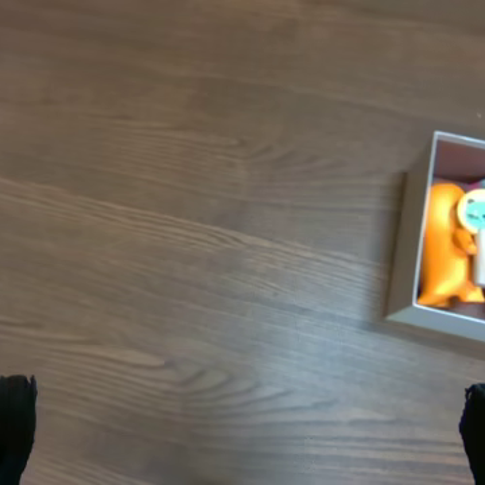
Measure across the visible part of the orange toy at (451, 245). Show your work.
Physical size: about 12.6 cm
Endpoints: (451, 183), (451, 298)
Apparent size = 298 - 183 = 115 px
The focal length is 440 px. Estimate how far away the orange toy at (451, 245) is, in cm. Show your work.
Distance = focal length * physical size / apparent size = 440 * 12.6 / 115 = 48.2 cm
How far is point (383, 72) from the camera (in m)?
0.591
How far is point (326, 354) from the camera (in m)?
0.480
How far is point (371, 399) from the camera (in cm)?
46.7
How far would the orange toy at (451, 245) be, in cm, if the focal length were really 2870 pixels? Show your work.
Distance = focal length * physical size / apparent size = 2870 * 12.6 / 115 = 314.5 cm
